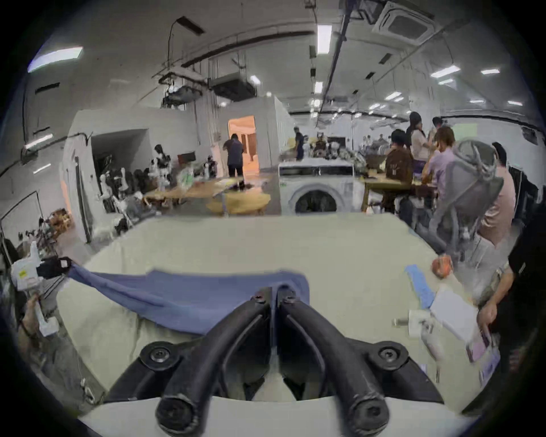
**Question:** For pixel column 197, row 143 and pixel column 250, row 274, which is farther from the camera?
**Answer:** pixel column 197, row 143

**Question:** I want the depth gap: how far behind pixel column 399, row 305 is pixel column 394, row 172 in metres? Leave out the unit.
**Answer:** 0.647

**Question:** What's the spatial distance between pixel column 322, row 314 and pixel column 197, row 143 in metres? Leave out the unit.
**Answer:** 6.477

